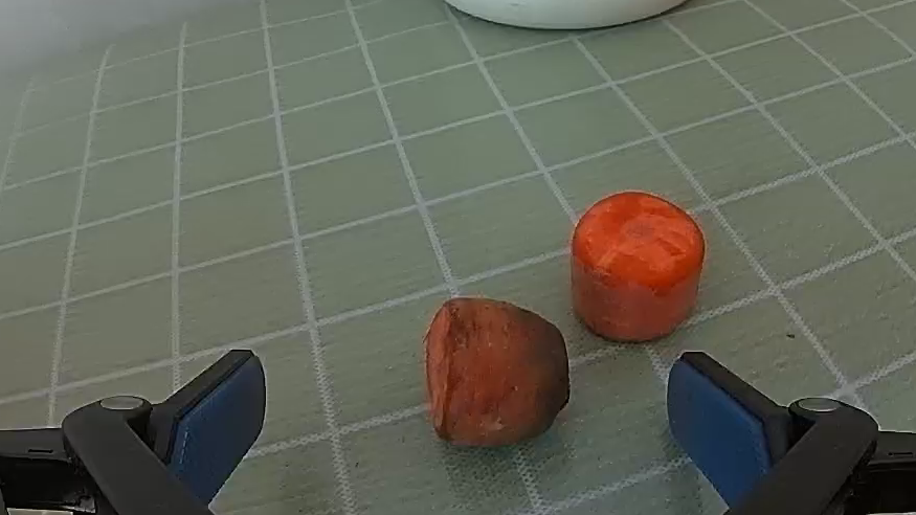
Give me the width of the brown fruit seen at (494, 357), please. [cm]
2.8 cm
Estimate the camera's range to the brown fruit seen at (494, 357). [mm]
145 mm
